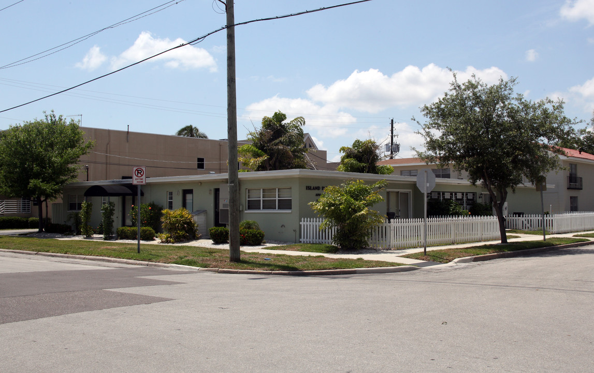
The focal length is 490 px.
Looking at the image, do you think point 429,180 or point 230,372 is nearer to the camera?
point 230,372

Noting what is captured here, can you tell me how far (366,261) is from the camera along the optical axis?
46.1 ft

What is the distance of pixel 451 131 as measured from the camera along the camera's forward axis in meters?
18.5

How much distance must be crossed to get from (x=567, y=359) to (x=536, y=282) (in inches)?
245

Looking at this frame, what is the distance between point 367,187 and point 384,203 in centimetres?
583

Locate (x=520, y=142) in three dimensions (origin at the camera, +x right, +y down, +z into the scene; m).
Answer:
(8.27, -1.64, 18.02)

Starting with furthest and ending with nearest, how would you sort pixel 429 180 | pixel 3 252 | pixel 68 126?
pixel 68 126
pixel 3 252
pixel 429 180

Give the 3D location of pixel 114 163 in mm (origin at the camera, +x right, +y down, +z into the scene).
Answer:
(-15653, -1973, 41750)

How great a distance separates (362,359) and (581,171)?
4317 cm

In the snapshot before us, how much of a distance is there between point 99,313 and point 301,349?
3537mm

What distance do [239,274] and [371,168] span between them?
22.5 metres

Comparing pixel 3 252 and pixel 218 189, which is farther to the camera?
pixel 218 189

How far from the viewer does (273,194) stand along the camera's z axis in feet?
68.0

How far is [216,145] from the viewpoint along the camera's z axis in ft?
159

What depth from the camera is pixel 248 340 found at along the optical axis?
5.76m

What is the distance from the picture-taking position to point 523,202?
3312cm

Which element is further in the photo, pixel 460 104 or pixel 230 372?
pixel 460 104

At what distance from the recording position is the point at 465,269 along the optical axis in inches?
541

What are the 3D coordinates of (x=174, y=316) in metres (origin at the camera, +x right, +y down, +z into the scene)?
(-1.77, 1.88, 7.05)

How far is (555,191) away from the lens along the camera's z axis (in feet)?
128

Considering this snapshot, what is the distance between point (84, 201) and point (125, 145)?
15496 millimetres

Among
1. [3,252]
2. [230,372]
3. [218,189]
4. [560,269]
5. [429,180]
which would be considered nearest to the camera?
[230,372]

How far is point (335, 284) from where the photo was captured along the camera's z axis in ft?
34.7
